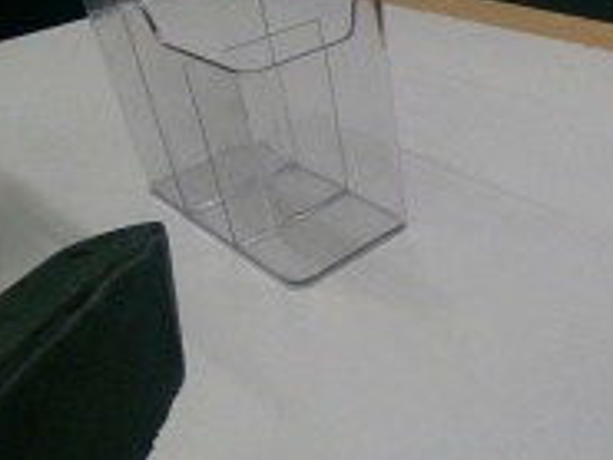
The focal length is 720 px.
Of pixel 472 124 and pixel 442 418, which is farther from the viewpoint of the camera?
pixel 472 124

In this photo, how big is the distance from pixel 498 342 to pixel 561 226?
0.240 feet

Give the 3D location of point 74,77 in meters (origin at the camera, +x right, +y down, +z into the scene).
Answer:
(-0.151, -0.103, 0.520)

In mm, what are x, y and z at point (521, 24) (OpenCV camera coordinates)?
(166, -160, 534)

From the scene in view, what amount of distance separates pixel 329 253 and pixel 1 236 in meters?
0.16

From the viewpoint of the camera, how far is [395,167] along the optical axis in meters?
0.28

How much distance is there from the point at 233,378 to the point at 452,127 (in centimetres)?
18.9

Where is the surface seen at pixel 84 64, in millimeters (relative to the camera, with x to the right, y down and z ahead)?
(-152, -117, 545)

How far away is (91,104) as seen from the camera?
0.48 m

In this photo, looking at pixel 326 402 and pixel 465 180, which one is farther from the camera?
pixel 465 180

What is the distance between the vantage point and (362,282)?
275 millimetres

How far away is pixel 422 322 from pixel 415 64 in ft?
0.81

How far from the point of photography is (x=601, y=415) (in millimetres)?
200

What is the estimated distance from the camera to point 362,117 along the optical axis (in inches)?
10.37

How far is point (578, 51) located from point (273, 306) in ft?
0.93

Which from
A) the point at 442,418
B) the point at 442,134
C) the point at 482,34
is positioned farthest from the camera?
the point at 482,34

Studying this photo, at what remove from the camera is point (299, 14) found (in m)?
0.30

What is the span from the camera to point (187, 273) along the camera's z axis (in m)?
0.30

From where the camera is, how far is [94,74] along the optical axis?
0.52m

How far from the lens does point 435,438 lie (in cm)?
20.7

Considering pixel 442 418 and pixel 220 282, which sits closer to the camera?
pixel 442 418

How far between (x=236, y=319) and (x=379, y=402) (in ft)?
0.23

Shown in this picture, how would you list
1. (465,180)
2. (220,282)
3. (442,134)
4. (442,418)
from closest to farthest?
(442,418), (220,282), (465,180), (442,134)
